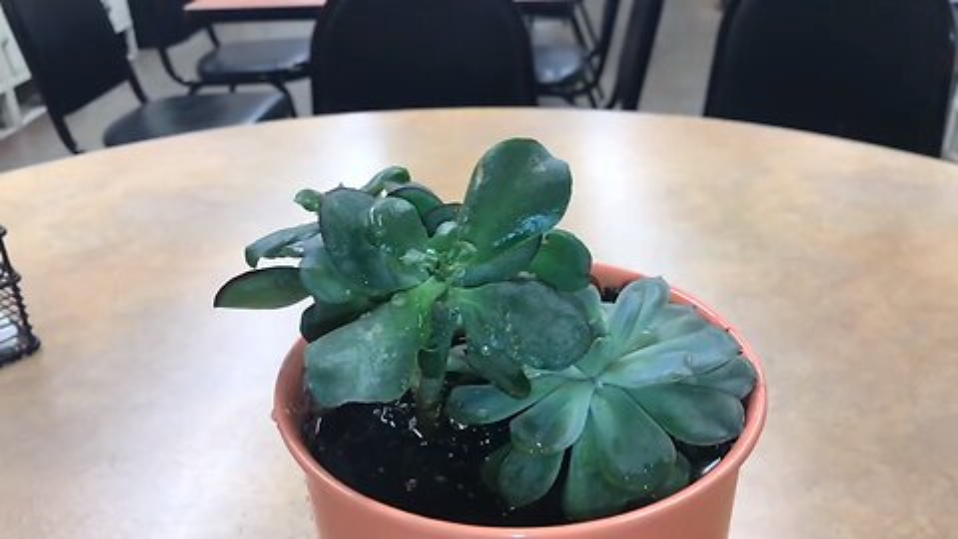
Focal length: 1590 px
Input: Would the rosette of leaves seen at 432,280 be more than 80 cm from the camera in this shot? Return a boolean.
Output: false
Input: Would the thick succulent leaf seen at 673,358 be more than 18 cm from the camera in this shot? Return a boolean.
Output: true
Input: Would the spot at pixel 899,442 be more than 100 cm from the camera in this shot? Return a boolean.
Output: false
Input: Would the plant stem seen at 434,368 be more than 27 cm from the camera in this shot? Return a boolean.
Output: true
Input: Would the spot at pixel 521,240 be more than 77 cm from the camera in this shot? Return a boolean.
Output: false
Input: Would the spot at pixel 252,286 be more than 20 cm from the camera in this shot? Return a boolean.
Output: true
